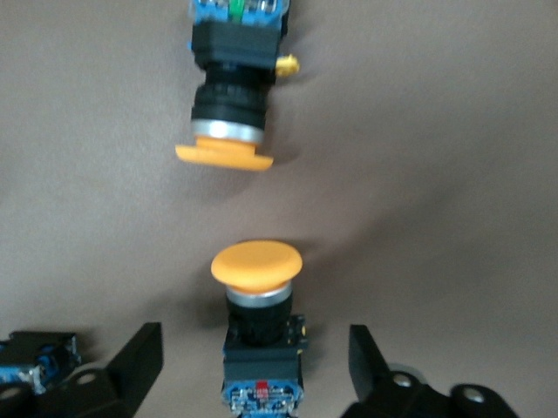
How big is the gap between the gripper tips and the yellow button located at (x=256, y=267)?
roughly 45 millimetres
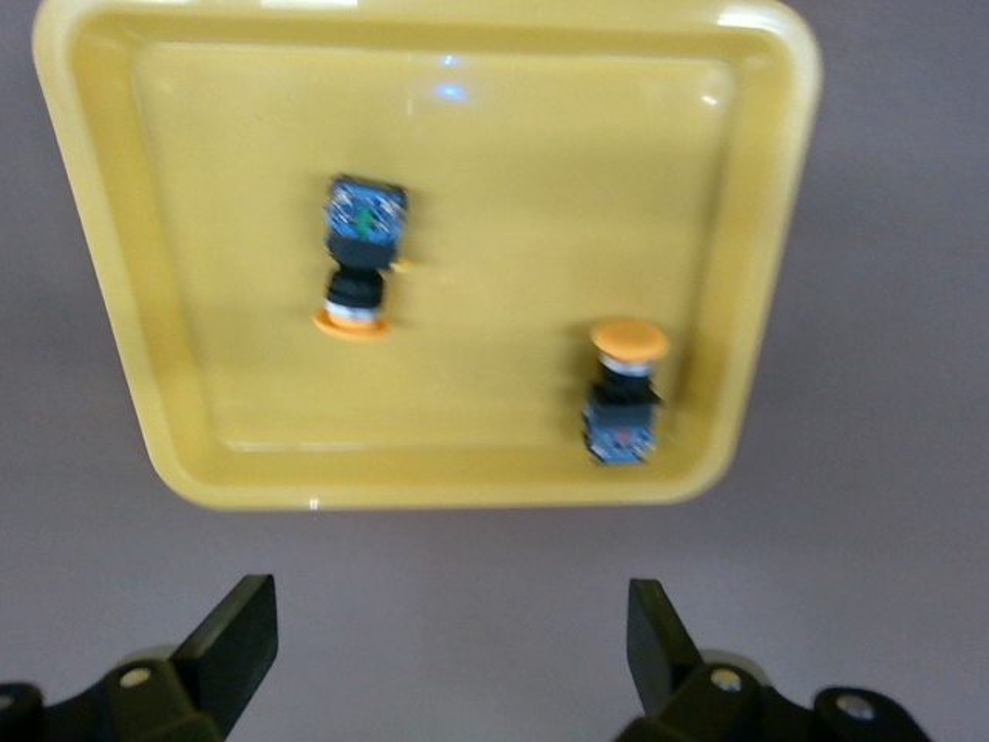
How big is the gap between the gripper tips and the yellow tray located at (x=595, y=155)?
roughly 226 millimetres
